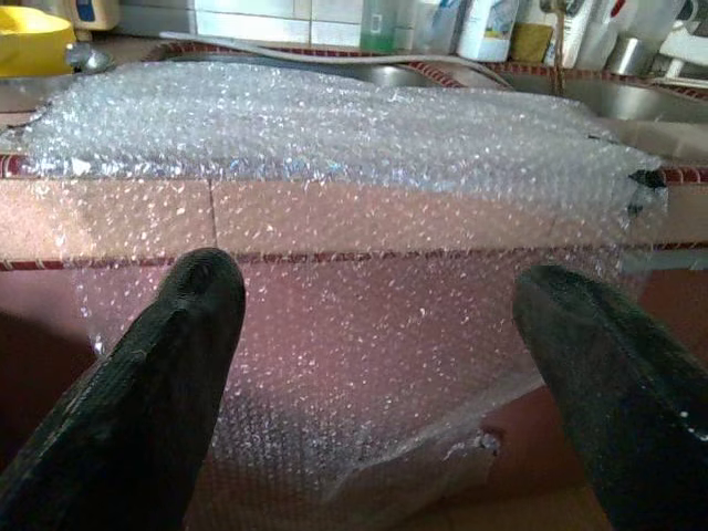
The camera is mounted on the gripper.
Of pixel (500, 16) and pixel (3, 293), which one is farther from the camera? Reply in plain English.

That's pixel (500, 16).

Of pixel (331, 490) and pixel (245, 16), which one is farther from the camera? Reply in plain English.

That's pixel (245, 16).

Of pixel (450, 415) and pixel (596, 310), which one is farther from the camera? Reply in plain English.

That's pixel (450, 415).

Report the depth value at pixel (262, 236). Reply in plain English.

It's 0.327 metres away.

dist pixel (450, 415) to pixel (331, 490)? Reply in plain English.

About 0.168 metres, straight-line.

